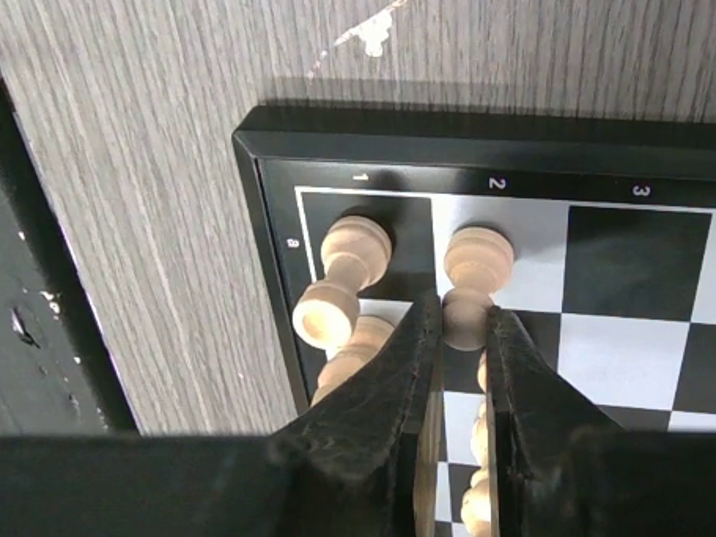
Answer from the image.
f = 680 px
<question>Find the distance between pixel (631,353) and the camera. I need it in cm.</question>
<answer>16.7 centimetres</answer>
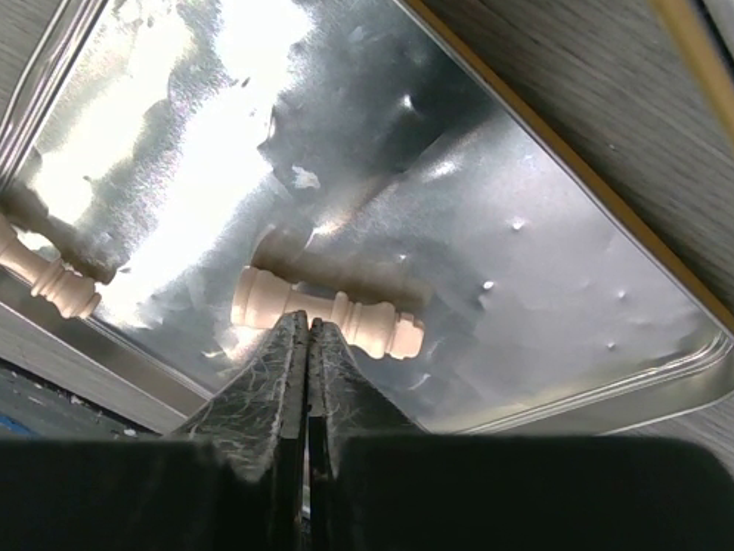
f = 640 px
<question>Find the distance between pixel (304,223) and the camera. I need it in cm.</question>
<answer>17.6 centimetres</answer>
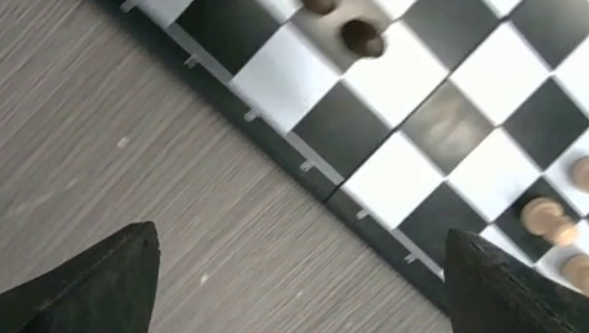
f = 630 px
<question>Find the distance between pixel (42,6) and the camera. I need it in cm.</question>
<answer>25.2 centimetres</answer>
